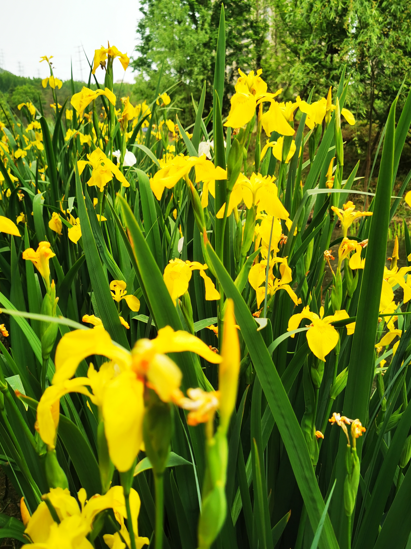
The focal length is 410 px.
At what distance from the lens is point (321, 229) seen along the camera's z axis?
3.45ft

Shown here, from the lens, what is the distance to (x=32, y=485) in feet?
1.78

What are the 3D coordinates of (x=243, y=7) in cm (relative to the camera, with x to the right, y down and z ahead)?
(157, -1107, 1693)

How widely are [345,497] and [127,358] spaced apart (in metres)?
0.34

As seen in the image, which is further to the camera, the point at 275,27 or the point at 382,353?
the point at 275,27

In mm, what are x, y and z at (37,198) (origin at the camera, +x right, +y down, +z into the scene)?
(-586, -264, 1443)

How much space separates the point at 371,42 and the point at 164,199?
22.1 feet

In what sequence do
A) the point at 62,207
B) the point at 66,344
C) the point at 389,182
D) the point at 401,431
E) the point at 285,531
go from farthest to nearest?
the point at 62,207, the point at 285,531, the point at 401,431, the point at 389,182, the point at 66,344

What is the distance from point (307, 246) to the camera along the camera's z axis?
916mm

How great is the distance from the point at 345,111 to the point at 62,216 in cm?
105

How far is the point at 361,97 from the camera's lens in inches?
294

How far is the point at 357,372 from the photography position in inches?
21.2

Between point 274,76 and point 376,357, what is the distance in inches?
552

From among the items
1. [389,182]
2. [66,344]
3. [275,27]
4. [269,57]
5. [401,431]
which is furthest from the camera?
[269,57]

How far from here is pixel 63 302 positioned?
41.9 inches

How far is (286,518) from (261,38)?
62.0ft

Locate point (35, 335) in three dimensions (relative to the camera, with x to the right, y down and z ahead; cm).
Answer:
(-33, 12, 80)

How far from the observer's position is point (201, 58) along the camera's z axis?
48.0 ft

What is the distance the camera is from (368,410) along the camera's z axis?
76cm

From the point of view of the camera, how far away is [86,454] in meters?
0.52

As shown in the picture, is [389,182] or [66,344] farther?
[389,182]

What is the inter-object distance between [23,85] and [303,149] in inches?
733

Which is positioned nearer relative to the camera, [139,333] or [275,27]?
[139,333]
